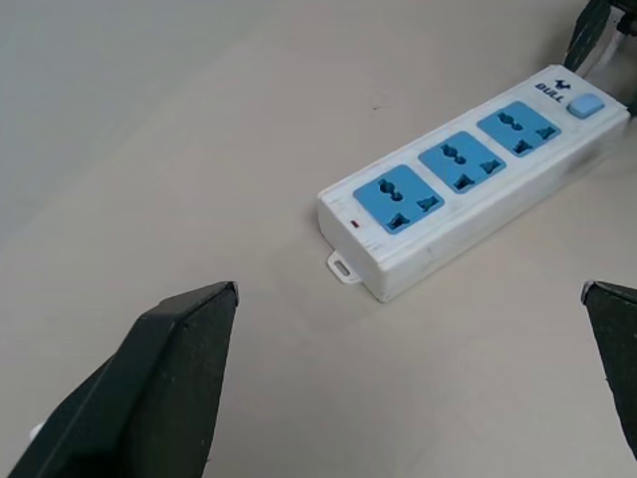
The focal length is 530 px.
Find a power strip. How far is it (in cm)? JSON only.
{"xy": [431, 198], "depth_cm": 24.8}
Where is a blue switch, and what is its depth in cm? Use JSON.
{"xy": [586, 105], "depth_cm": 27.7}
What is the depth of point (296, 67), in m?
0.351
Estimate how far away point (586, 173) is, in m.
0.297
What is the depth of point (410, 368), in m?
0.234
